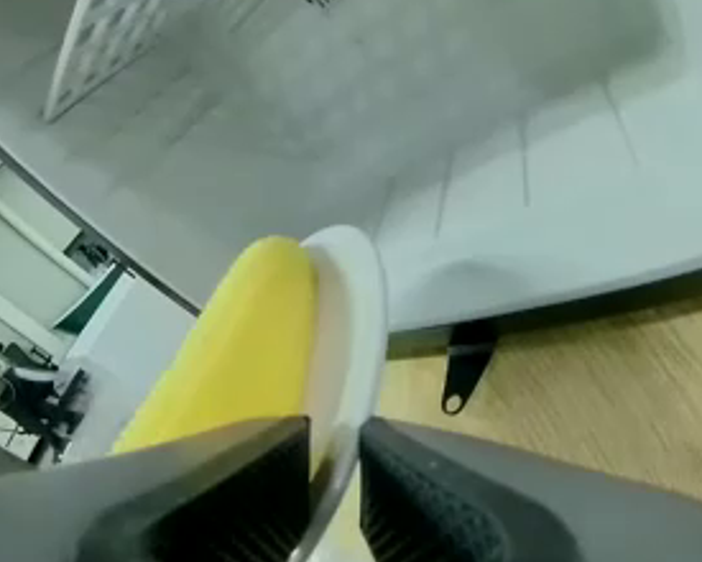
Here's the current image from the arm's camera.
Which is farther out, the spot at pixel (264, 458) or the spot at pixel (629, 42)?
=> spot at pixel (629, 42)
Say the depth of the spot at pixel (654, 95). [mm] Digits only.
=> 181
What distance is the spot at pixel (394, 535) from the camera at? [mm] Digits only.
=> 96
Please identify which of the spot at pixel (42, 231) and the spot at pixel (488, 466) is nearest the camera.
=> spot at pixel (488, 466)
